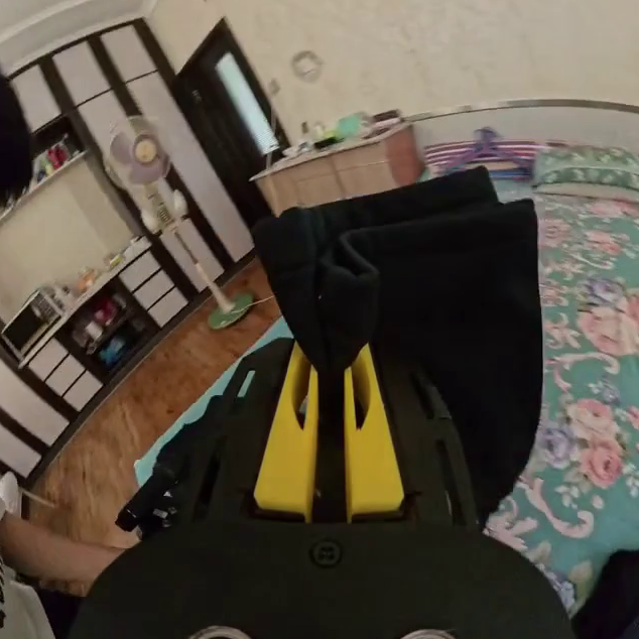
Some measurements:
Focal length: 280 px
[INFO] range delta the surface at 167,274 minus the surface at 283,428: 8 ft
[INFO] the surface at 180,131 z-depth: 7 ft
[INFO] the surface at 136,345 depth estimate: 8 ft
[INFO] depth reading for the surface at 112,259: 7 ft
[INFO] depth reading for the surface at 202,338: 7 ft
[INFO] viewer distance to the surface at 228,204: 9 ft
